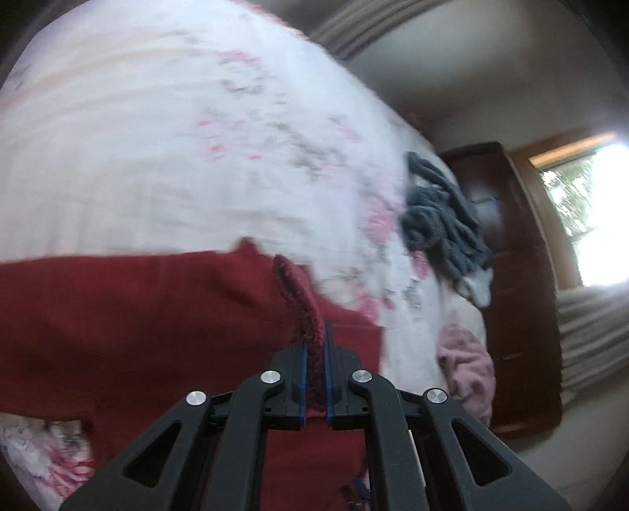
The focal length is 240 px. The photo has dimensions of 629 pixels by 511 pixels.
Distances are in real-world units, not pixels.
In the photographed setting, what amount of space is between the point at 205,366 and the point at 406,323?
1.562ft

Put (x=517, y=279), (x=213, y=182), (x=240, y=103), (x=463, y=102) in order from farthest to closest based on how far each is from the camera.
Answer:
(x=463, y=102) → (x=517, y=279) → (x=240, y=103) → (x=213, y=182)

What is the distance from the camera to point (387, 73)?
46.54 inches

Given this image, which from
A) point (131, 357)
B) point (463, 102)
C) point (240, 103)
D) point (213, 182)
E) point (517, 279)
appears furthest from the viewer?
point (463, 102)

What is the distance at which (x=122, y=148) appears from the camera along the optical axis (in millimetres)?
234

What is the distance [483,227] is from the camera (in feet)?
3.598

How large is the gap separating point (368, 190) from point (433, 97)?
4.783 feet

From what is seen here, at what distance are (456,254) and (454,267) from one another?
0.164 ft

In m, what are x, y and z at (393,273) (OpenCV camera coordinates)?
(0.199, 0.019, 0.581)

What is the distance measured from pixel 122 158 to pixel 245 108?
11.36 inches

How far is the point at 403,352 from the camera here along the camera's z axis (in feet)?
1.703

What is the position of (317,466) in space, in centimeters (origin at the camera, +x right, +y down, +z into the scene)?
(0.6, 31.6, 28.5)

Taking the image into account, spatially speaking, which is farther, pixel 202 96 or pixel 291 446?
pixel 202 96

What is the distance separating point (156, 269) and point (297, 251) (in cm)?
23.7

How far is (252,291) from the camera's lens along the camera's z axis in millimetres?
311

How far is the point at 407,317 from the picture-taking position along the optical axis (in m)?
0.566

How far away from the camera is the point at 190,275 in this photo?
0.260 meters

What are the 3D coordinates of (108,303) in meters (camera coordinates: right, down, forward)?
(-0.219, 0.040, 0.187)

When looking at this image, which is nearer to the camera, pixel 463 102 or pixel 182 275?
pixel 182 275

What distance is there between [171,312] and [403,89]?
6.072ft

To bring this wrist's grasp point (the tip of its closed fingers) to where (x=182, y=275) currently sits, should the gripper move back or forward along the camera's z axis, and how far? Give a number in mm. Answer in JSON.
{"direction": "forward", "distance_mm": 123}

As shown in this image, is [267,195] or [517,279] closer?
[267,195]

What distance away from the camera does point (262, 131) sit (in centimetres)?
43.9

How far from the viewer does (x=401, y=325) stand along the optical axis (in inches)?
21.19

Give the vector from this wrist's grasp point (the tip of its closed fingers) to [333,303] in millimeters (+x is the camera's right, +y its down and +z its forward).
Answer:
(36, 32, 300)

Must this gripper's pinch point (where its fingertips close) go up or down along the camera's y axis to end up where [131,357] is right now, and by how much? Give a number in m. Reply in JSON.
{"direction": "down", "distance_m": 0.061}

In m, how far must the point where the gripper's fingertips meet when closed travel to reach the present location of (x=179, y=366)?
0.194
